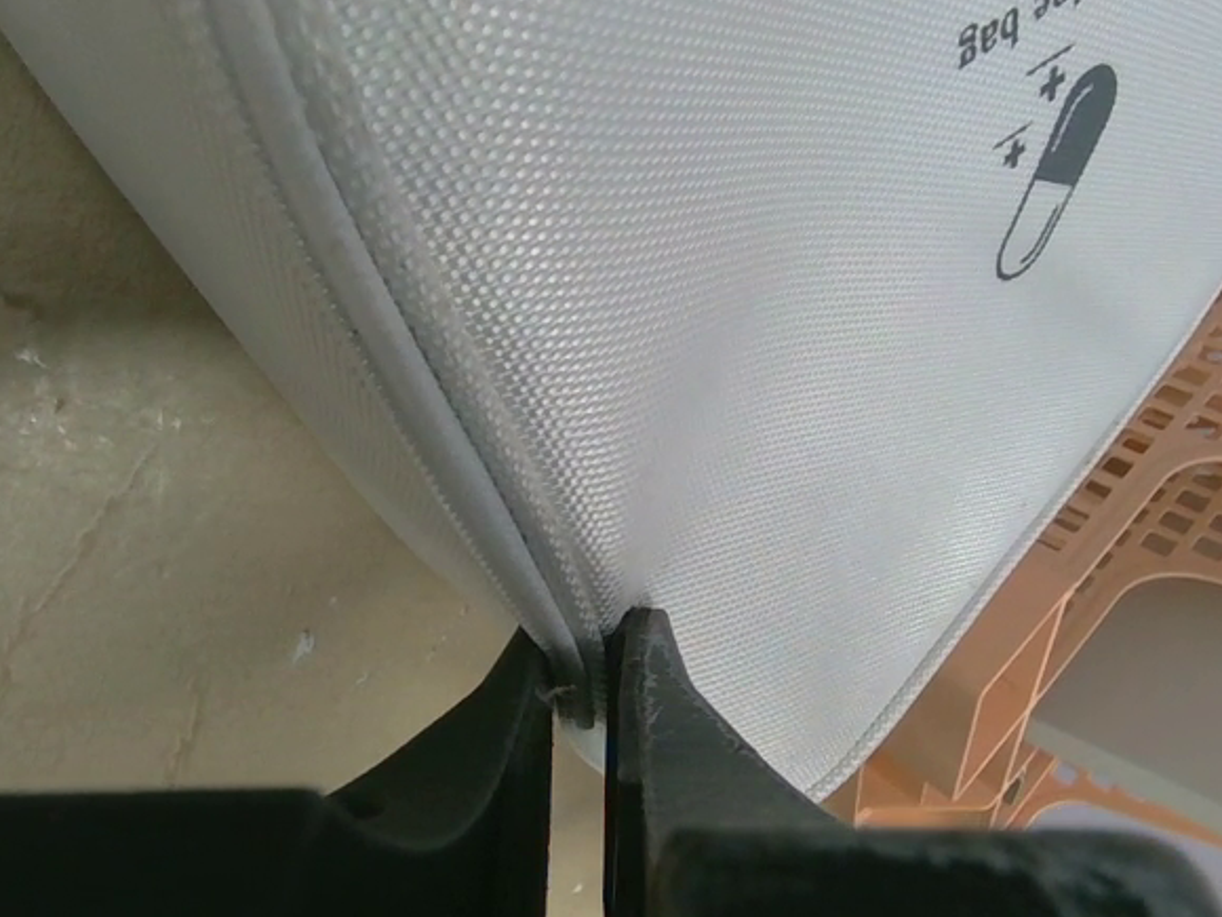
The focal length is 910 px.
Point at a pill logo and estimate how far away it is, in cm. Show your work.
Position in the image: (1086, 110)
Edge pixels: (1007, 279), (1107, 65)
Apparent size = sqrt((1107 - 1007)**2 + (279 - 65)**2) = 236 px
True size ~ 4.4 cm
Depth = focal length * true size / apparent size = 910 * 4.4 / 236 = 17.0 cm
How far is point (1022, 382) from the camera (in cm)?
20.2
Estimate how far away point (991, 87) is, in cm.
15.4
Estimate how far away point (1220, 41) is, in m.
0.199
